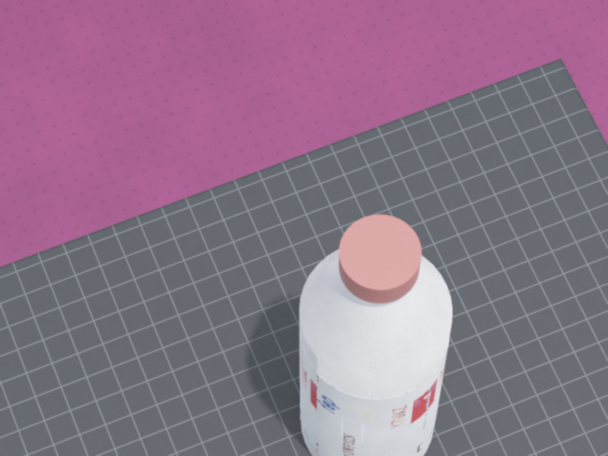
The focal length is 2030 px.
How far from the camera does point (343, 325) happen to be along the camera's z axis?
0.762 m

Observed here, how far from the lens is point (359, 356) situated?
2.519ft

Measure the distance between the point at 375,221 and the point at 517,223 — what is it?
21.5 centimetres

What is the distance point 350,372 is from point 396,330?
0.028 m

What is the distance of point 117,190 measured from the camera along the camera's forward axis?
1.663 m

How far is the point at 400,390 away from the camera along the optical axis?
2.585 ft

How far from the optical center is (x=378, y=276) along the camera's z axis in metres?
0.733

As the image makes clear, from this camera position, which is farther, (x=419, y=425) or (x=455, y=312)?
(x=455, y=312)

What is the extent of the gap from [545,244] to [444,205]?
5.0 centimetres

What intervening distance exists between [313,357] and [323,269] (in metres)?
0.035

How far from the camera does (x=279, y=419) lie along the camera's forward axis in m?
0.905

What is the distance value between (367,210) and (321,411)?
0.144m

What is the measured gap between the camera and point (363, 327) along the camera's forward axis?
0.757m

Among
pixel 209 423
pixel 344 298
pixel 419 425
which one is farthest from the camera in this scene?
pixel 209 423

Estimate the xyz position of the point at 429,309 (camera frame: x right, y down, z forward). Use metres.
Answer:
(0.047, 0.031, 0.767)

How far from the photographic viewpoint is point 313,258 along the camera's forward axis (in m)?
0.937

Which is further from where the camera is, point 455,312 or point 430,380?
point 455,312

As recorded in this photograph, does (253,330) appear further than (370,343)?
Yes

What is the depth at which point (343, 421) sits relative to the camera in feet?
2.704

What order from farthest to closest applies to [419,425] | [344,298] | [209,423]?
[209,423] > [419,425] > [344,298]

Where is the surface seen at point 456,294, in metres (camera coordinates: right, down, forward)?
(0.070, 0.030, 0.930)

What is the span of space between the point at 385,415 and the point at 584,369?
0.140 m

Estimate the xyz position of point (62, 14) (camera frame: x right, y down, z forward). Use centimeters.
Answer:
(-20.6, -18.3, 173.3)
